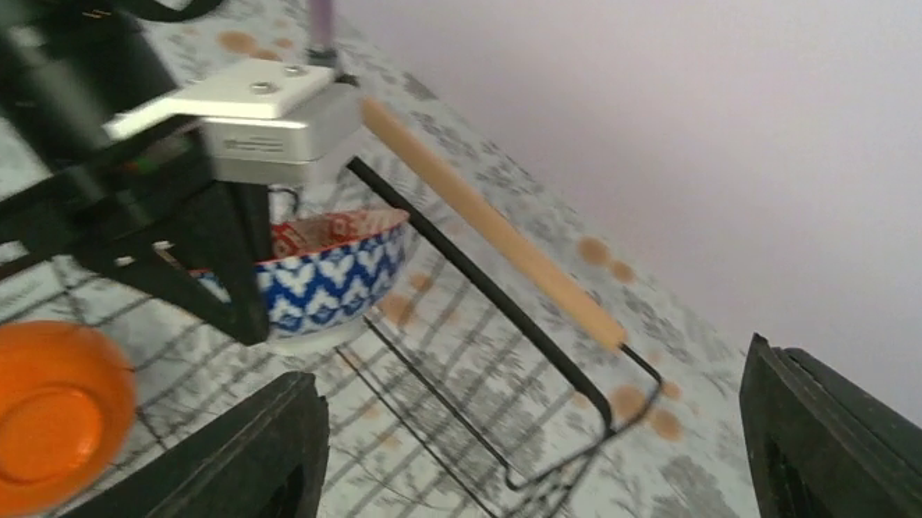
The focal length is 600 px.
Input: how wide would u say the patterned bowl at pixel (330, 275) is
1: 9.7 centimetres
2: 4.8 centimetres
3: 6.8 centimetres
Output: 3
Input: Find the distance between the patterned bowl at pixel (330, 275) and the orange bowl at pixel (31, 389).
1: 12.9 centimetres
2: 7.8 centimetres
3: 21.4 centimetres
Output: 3
Input: Who's farther from the camera here, the patterned bowl at pixel (330, 275) or the orange bowl at pixel (31, 389)?
1: the patterned bowl
2: the orange bowl
Output: 2
